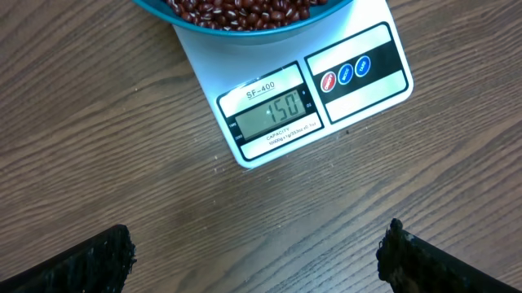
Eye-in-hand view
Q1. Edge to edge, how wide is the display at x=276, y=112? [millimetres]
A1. 20 millimetres

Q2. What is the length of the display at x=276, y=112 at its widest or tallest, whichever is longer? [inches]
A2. 2.0 inches

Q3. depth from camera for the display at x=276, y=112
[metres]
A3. 0.205 metres

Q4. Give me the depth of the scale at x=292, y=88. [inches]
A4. 8.0 inches

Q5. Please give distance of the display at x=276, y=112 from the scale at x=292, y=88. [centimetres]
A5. 2.2 centimetres

